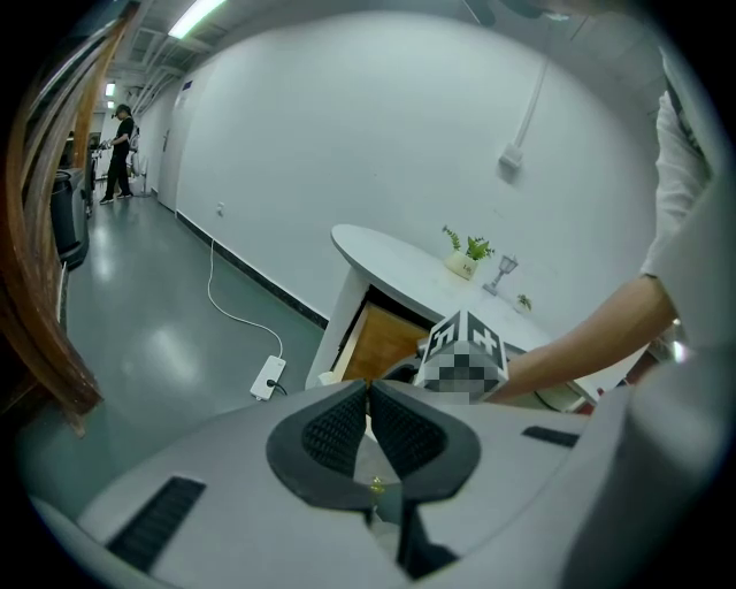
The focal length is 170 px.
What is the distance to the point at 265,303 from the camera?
3.654 feet

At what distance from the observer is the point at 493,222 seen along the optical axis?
65.7cm

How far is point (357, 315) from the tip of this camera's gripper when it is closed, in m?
0.32

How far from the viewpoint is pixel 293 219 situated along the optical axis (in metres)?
0.97

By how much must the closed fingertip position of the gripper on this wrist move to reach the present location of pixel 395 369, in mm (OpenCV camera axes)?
(35, 71, 156)

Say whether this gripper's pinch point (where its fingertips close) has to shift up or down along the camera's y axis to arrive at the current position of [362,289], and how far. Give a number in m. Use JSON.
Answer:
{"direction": "up", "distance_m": 0.062}

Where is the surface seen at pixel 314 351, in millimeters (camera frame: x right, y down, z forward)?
(-318, 348, 978)

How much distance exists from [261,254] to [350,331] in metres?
1.09

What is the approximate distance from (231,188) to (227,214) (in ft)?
0.73

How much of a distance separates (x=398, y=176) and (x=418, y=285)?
2.251ft

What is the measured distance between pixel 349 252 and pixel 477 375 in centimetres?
24.7

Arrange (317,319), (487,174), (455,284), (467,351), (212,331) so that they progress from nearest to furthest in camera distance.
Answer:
(467,351) < (455,284) < (487,174) < (212,331) < (317,319)

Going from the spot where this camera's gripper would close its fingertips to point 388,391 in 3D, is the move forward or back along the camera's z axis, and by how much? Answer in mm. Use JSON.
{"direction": "back", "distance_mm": 20}

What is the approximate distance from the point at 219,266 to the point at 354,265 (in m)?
1.55

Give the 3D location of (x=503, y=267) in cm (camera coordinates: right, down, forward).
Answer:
(57.2, -10.8, 62.6)

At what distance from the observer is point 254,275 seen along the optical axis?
1224 millimetres

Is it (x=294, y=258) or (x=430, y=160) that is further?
(x=294, y=258)

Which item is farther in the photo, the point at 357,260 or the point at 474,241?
the point at 474,241

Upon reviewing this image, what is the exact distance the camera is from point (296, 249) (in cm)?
102.9

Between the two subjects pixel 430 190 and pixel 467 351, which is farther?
pixel 430 190

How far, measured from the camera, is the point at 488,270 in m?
0.73

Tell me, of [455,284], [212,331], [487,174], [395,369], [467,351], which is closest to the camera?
[467,351]

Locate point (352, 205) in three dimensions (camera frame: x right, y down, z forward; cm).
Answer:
(-8.1, -45.0, 83.4)

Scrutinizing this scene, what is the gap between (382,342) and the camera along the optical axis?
1.513 ft

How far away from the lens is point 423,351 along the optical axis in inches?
7.85

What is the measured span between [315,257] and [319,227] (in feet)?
0.58

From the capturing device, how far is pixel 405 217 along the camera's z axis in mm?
778
